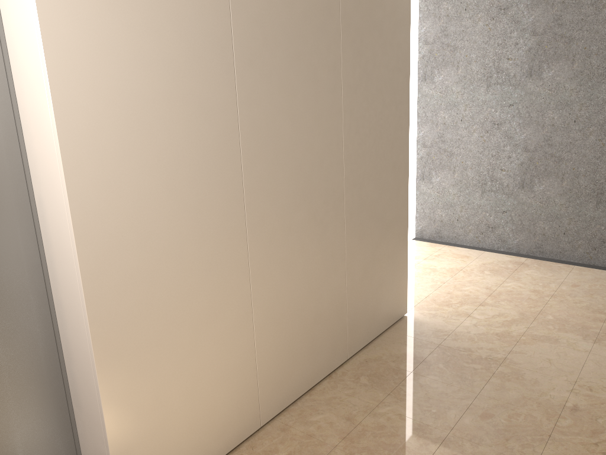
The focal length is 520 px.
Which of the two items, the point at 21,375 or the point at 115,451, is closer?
the point at 21,375

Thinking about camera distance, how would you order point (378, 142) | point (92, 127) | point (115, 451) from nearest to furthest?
1. point (92, 127)
2. point (115, 451)
3. point (378, 142)

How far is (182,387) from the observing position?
2.18 meters

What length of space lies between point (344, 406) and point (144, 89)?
1.90 meters

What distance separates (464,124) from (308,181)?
9.68 ft

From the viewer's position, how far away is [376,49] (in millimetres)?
3040

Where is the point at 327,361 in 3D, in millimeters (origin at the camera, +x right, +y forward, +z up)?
(143, 3061, -778)

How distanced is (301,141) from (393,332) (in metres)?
1.64

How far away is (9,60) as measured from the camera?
170cm

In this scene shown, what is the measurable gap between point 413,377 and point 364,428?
0.56 meters

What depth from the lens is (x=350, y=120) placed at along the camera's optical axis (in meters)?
2.92

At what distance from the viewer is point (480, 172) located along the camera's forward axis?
510cm

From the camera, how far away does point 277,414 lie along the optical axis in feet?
9.06

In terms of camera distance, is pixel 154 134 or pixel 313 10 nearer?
pixel 154 134

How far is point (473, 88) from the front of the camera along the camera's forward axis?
4.95 meters

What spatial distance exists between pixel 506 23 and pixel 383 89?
220 centimetres

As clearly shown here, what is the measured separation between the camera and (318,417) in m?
2.72

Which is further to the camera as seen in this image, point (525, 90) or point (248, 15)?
point (525, 90)

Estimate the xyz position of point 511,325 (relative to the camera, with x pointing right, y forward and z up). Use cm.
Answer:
(144, 362, -68)

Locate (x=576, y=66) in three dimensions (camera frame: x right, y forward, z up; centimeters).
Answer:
(229, 439, 135)

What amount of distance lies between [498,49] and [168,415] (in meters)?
4.20

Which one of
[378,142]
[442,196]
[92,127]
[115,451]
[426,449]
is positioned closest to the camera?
[92,127]

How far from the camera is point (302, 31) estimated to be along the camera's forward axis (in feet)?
8.19
